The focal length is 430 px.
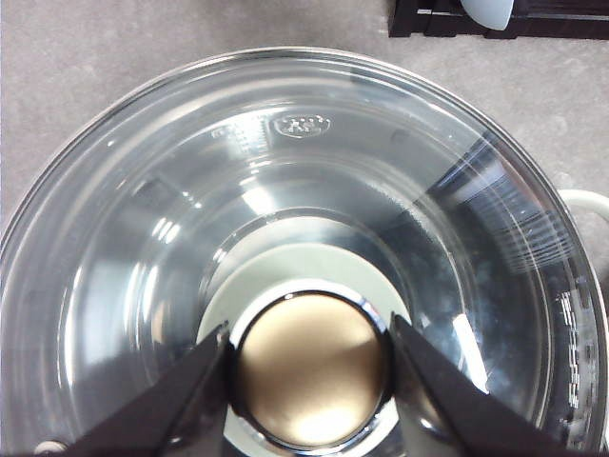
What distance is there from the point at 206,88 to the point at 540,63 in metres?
0.277

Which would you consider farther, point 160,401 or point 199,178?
point 199,178

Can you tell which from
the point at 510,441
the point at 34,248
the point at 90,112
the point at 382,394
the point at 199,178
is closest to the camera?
the point at 510,441

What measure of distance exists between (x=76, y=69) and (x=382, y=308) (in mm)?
295

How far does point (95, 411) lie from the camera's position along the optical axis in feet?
0.597

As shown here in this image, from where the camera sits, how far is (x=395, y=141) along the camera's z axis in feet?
0.642

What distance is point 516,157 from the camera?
177 millimetres

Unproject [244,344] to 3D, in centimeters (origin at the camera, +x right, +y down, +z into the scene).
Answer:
(-1.9, 3.1, 11.5)

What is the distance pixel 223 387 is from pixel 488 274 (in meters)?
0.149

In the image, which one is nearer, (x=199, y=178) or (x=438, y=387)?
(x=438, y=387)

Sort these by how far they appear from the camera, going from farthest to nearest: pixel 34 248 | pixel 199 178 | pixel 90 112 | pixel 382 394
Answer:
pixel 90 112
pixel 199 178
pixel 34 248
pixel 382 394

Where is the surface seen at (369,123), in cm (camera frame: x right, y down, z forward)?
(2.3, -4.6, 19.1)

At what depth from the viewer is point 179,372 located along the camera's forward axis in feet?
0.304

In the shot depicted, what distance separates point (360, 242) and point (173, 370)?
0.164 meters

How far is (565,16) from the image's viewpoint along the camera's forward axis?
12.40 inches

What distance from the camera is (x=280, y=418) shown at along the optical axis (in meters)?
0.078

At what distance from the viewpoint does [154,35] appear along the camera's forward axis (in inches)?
12.97

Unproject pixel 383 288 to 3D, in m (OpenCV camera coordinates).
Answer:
(0.032, 0.029, 0.206)

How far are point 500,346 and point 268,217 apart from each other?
13.2 centimetres

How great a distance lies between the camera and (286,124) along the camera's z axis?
0.190m

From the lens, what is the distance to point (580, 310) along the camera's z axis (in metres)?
0.176

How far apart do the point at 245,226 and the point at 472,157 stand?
11.8 centimetres

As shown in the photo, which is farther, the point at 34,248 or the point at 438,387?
the point at 34,248
